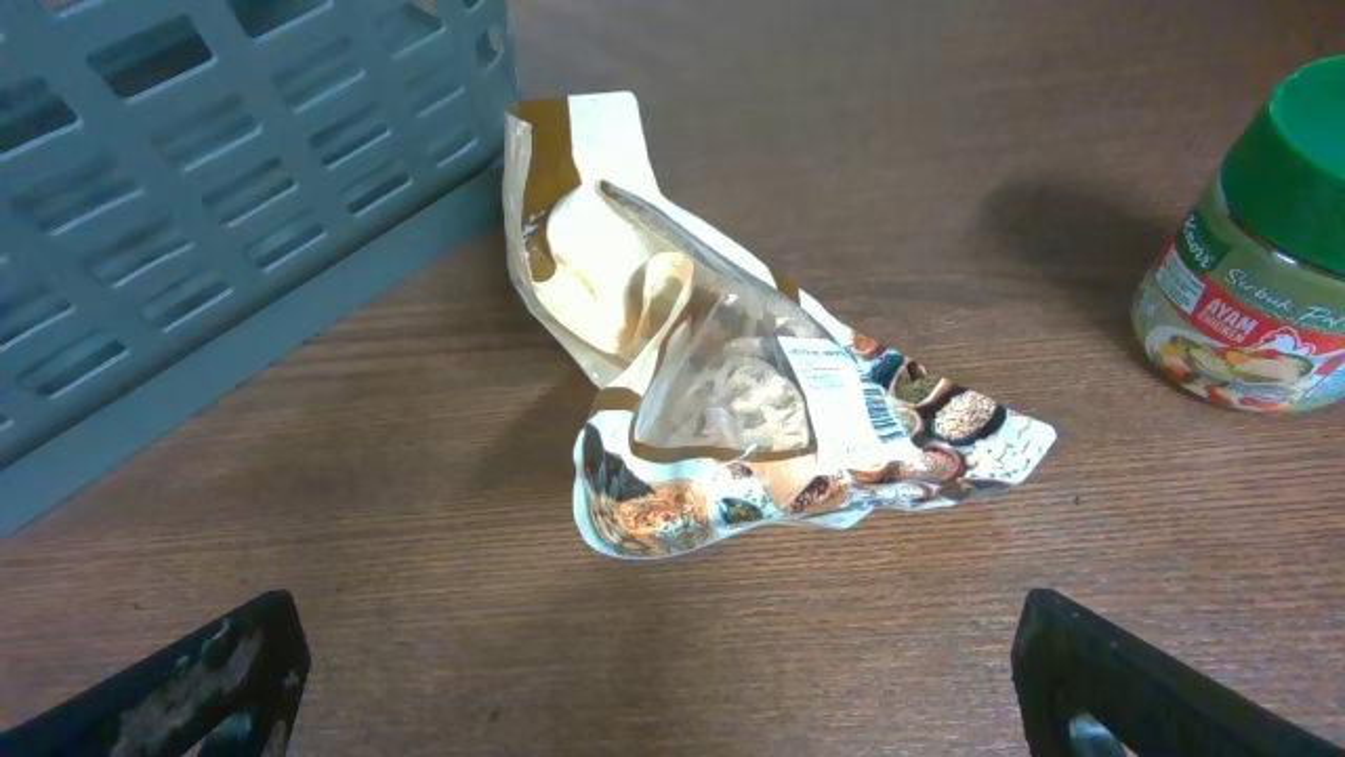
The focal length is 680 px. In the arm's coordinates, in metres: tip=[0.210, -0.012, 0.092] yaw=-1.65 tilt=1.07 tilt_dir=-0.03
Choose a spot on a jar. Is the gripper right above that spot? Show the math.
Jar: at (1261, 274)
Where the gripper would land: (704, 744)
Offset right in the picture ≈ 0.156 m
Offset up in the picture ≈ 0.104 m
Picture right, in the arm's axes = (cos(yaw), sin(yaw)) = (cos(-1.65), sin(-1.65)) = (-0.079, -0.997)
Picture up, in the arm's axes = (-sin(yaw), cos(yaw)) = (0.997, -0.079)
Move = offset right × picture right + offset up × picture up = 0.156 × (-0.079, -0.997) + 0.104 × (0.997, -0.079) = (0.091, -0.164) m
Target = tip + move = (0.210, -0.012) + (0.091, -0.164) = (0.301, -0.176) m
Distance to move = √(0.091² + (-0.164)²) = 0.188 m
Lined up (within 0.02 m)? 0.188 ≥ 0.02, so no
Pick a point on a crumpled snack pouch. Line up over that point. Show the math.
Crumpled snack pouch: at (734, 400)
Where the gripper would land: (704, 744)
Offset right in the picture ≈ 0.012 m
Offset up in the picture ≈ 0.072 m
Picture right, in the arm's axes = (cos(yaw), sin(yaw)) = (cos(-1.65), sin(-1.65)) = (-0.079, -0.997)
Picture up, in the arm's axes = (-sin(yaw), cos(yaw)) = (0.997, -0.079)
Move = offset right × picture right + offset up × picture up = 0.012 × (-0.079, -0.997) + 0.072 × (0.997, -0.079) = (0.071, -0.018) m
Target = tip + move = (0.210, -0.012) + (0.071, -0.018) = (0.281, -0.030) m
Distance to move = √(0.071² + (-0.018)²) = 0.073 m
Lined up before moving (within 0.02 m)? 0.073 ≥ 0.02, so no
